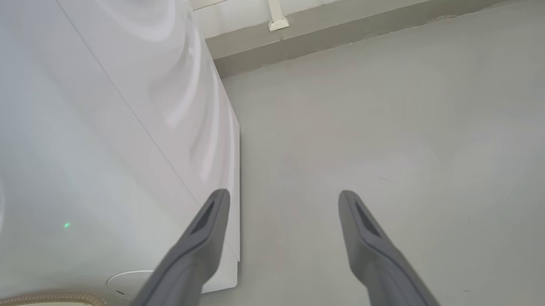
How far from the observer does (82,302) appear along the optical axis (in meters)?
0.326

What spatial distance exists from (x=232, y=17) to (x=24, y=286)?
1072 mm

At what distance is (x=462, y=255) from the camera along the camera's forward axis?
1.268 feet

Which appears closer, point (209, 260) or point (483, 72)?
point (209, 260)

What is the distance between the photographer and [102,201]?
0.255 m

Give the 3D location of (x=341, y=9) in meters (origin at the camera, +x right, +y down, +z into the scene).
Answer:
(0.258, -0.539, 1.072)

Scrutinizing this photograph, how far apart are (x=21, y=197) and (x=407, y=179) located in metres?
0.548

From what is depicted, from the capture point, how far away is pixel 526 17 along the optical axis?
2.738 feet

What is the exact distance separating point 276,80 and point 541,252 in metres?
0.769

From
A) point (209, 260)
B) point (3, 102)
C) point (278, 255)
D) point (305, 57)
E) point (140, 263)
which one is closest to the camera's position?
point (209, 260)

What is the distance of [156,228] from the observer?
0.289m

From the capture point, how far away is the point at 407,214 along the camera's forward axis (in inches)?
18.02

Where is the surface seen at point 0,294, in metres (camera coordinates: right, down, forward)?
(-0.379, 0.196, 0.355)

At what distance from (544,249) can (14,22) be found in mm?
610

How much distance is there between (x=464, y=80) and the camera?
0.684 m

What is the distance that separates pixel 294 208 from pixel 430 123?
0.357 m

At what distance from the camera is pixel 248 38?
1.075 m

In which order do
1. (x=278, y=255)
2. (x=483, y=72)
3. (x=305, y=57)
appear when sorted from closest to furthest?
(x=278, y=255)
(x=483, y=72)
(x=305, y=57)

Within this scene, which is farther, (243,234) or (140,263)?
(243,234)

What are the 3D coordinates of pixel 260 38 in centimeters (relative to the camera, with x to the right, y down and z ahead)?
(-4.6, -41.6, 104.3)

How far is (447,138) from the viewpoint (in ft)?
1.831

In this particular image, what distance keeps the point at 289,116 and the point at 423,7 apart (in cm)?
61.9
